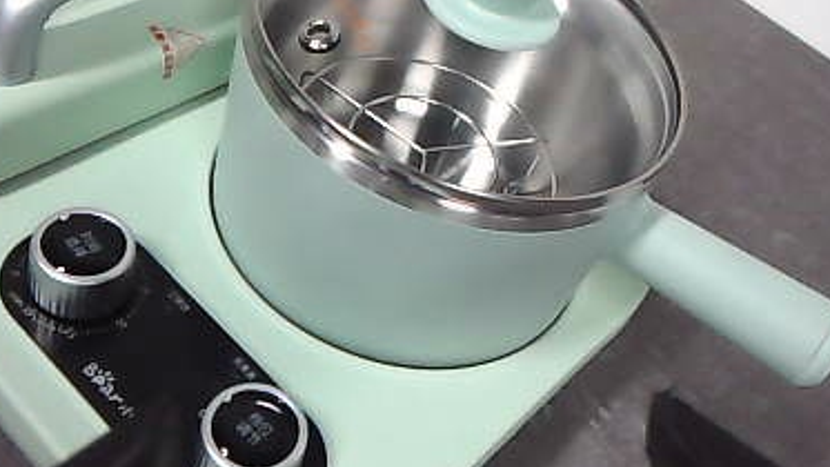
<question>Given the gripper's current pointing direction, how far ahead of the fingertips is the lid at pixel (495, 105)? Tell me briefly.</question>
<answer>26.5 centimeters or so.</answer>
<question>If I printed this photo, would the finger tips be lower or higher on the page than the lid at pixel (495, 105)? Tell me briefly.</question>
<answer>In the photo, the finger tips appear lower than the lid at pixel (495, 105).</answer>
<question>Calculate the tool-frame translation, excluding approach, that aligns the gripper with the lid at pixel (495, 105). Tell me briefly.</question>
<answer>Move the gripper 3.2 centimeters right and 3.7 centimeters down.</answer>
